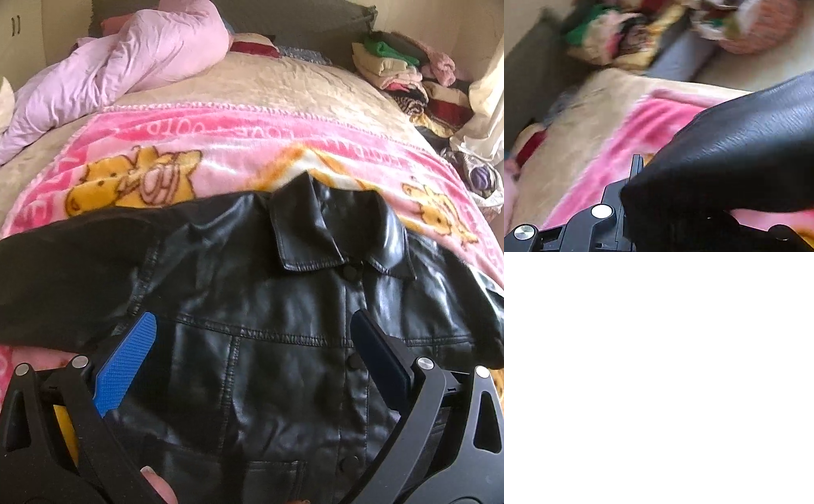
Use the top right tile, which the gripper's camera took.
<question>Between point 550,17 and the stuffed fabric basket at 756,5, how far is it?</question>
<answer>1.5 metres.</answer>
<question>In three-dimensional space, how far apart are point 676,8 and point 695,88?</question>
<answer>1.1 metres.</answer>
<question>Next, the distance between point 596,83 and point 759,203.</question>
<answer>1.4 metres.</answer>
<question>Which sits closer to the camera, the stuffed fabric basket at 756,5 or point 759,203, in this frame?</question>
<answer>Point 759,203.</answer>
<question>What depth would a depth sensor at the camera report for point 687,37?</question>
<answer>1.5 metres.</answer>
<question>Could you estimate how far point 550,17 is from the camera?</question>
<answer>1.7 metres.</answer>
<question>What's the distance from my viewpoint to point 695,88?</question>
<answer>0.6 metres.</answer>
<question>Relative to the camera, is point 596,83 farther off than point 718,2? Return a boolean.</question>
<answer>True</answer>
